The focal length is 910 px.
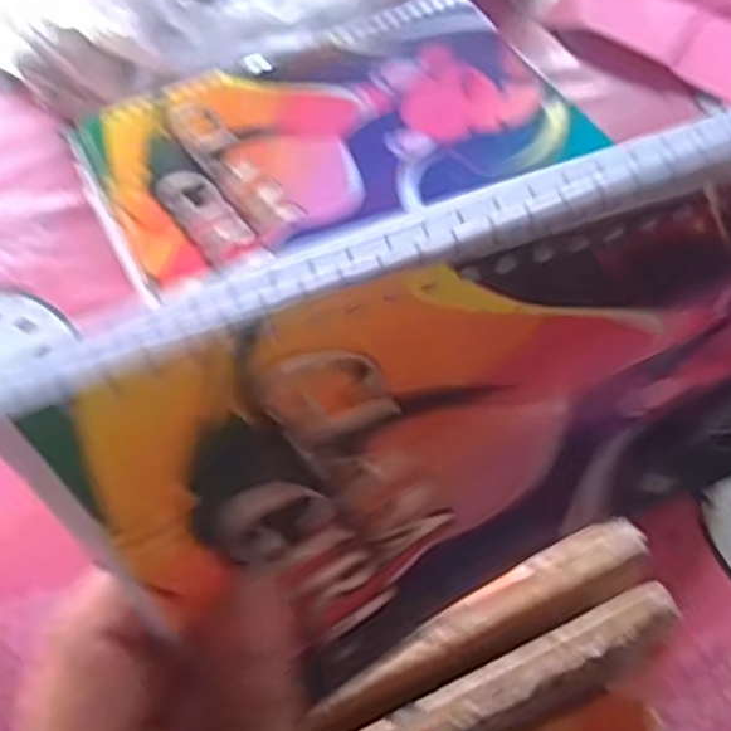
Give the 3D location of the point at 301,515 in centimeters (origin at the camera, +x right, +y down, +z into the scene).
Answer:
(-1.3, 3.1, 19.8)

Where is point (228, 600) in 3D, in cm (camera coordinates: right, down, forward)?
(-2.8, 4.8, 19.6)

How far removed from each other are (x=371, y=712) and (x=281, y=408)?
14.2 centimetres

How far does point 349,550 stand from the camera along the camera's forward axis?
214mm

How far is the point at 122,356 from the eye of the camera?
13.8cm

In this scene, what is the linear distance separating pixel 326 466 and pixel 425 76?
282 mm

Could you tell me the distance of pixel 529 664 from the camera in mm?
272

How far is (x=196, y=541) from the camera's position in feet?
0.60

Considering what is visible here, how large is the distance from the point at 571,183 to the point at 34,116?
54.3cm

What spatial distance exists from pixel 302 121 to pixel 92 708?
0.950 feet

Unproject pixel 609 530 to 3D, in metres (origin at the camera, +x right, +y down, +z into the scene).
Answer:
(0.079, 0.053, 0.292)

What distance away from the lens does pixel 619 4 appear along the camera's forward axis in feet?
1.96

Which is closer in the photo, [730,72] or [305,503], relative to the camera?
[305,503]

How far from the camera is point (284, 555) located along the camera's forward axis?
203 mm

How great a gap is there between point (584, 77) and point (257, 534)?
483mm

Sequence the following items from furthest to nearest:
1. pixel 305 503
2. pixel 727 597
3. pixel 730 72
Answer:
pixel 730 72
pixel 727 597
pixel 305 503

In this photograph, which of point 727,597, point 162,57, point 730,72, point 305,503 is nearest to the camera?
point 305,503

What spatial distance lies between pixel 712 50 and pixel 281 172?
32.5 centimetres

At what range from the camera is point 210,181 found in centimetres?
39.6

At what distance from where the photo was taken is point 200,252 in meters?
0.37

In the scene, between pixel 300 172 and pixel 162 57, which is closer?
pixel 300 172

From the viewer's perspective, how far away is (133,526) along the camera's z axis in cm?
17.1

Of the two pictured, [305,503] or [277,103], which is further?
[277,103]
